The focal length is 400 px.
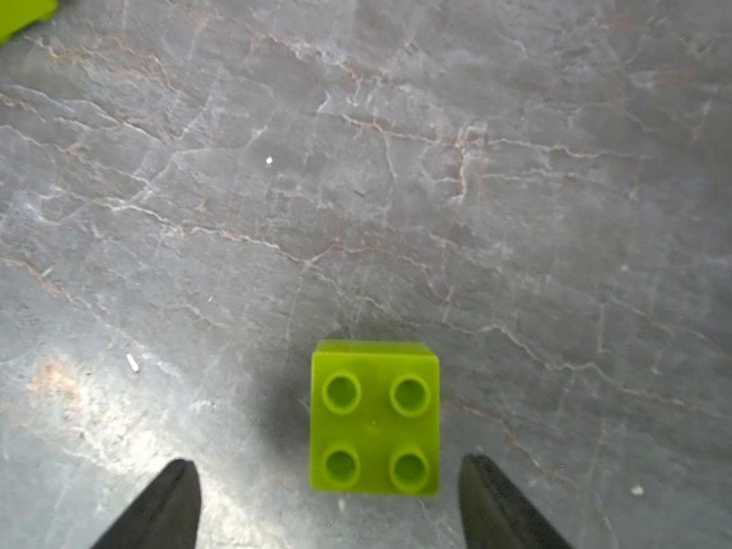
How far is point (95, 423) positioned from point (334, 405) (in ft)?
0.260

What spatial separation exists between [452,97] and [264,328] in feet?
0.283

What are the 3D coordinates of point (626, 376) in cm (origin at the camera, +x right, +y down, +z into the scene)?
(7.3, 2.7, 12.2)

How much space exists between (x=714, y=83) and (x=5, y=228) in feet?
0.720

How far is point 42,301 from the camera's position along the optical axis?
117 mm

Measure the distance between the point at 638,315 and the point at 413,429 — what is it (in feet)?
0.241

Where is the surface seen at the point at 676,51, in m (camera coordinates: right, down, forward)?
(0.090, -0.061, 0.122)

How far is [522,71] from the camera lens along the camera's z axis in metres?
0.120

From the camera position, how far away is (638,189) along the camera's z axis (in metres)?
0.122

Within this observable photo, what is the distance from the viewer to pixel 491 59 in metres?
0.120

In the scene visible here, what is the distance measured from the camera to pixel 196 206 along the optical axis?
0.118 m

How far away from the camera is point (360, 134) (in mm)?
119

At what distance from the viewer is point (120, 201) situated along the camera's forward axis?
0.384ft

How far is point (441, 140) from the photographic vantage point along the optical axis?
12.0 cm

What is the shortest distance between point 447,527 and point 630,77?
0.133m

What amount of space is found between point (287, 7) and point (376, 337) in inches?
3.90

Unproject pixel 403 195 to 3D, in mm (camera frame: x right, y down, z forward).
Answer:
(11, -22, 120)

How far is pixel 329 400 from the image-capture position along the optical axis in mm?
99
